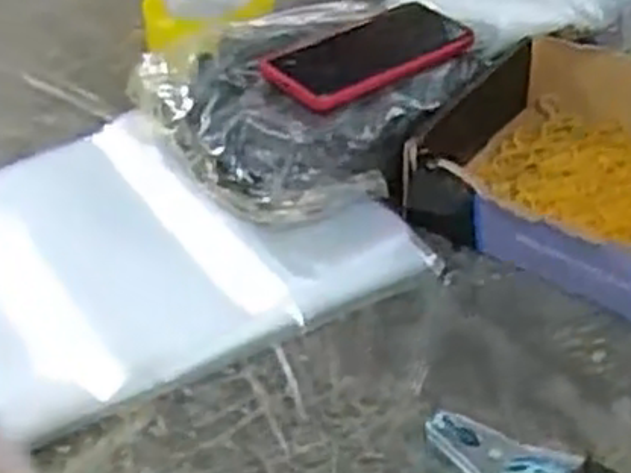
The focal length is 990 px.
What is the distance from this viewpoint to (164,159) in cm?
76.4

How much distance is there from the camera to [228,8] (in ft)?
2.882

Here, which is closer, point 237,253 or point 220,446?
point 220,446

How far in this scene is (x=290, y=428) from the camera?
0.599 m

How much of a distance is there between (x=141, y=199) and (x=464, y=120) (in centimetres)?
25.2

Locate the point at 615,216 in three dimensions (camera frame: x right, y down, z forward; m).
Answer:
(0.207, -0.014, 0.675)

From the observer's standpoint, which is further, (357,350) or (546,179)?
(546,179)

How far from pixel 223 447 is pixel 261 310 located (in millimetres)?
104

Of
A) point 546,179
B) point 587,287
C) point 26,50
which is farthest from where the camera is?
point 26,50

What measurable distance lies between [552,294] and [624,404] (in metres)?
0.095

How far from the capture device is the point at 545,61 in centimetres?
77.5

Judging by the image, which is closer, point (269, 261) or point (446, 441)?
point (446, 441)

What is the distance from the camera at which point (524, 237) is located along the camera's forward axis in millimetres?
649

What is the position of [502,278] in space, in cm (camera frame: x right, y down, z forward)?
(13.1, 2.9, 68.4)

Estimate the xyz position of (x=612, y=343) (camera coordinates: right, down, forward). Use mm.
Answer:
(191, 69, 627)

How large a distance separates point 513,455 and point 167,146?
14.23 inches

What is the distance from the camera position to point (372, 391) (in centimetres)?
61.4

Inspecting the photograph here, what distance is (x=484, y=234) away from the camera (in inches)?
26.68

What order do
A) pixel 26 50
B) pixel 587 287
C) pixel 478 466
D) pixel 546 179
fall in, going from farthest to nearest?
pixel 26 50, pixel 546 179, pixel 587 287, pixel 478 466

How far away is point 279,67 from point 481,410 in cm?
31.8

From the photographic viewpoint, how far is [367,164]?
2.346ft

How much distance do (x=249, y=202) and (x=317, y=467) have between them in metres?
0.213

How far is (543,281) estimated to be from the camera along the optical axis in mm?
669
